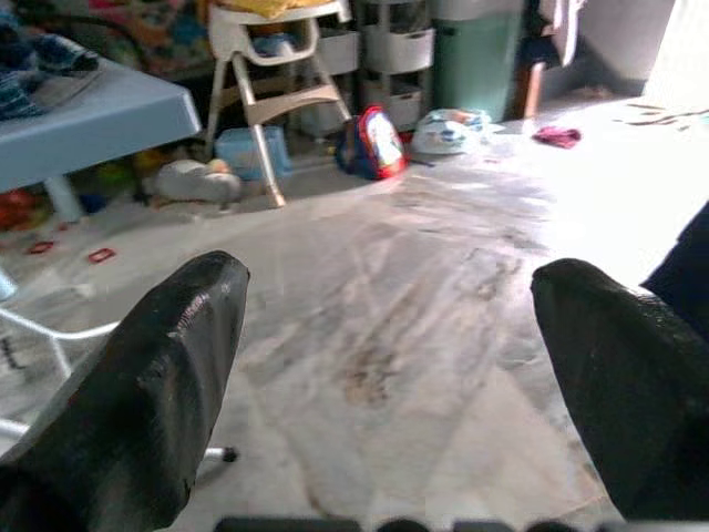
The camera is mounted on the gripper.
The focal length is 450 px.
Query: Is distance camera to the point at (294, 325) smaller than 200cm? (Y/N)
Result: Y.
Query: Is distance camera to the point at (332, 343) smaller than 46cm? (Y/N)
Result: N.
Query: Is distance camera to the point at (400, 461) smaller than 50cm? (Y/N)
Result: N.
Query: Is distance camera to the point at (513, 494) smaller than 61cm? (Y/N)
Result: N.
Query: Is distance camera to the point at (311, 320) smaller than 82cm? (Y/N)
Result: N.
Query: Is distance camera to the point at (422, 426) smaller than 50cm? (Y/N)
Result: N.
